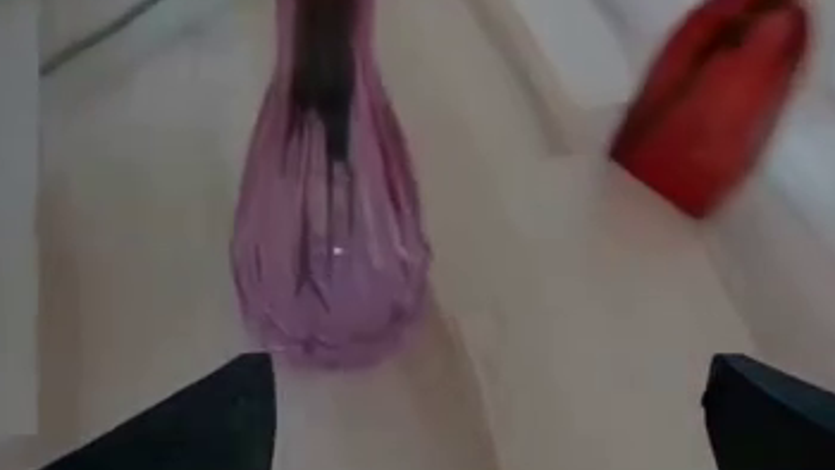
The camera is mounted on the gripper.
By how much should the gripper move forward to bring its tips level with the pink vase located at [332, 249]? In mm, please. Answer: 121 mm
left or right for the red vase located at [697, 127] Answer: Right
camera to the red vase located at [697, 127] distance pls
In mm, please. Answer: 300 mm
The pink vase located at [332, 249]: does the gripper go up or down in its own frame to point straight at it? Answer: Down
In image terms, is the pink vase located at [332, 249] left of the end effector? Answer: Yes
